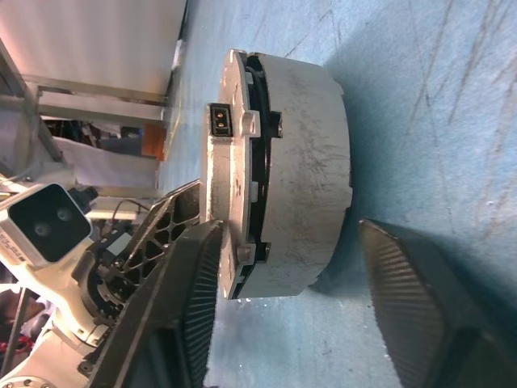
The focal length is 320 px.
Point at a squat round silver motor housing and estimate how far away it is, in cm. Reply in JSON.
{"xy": [275, 163], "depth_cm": 9.6}
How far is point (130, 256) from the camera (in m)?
0.173
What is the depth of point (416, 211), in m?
0.088
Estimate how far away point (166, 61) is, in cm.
84.2
